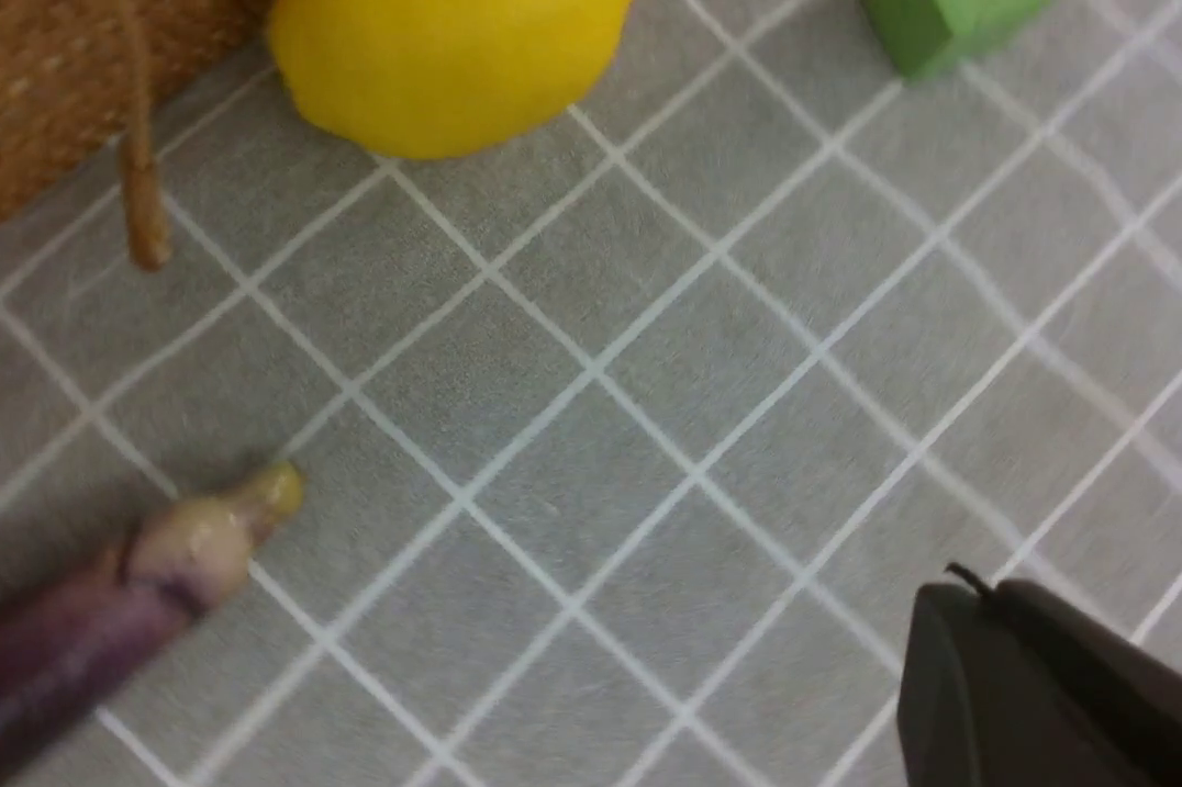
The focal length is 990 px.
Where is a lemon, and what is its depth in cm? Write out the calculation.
Location: (425, 78)
Edges: (285, 79), (595, 79)
Apparent size = 595 - 285 = 310 px
Real size: about 7.4 cm
Distance = focal length * real size / apparent size = 990 * 7.4 / 310 = 23.6 cm
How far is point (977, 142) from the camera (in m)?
0.285
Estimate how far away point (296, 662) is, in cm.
24.8
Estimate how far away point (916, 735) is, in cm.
10.9
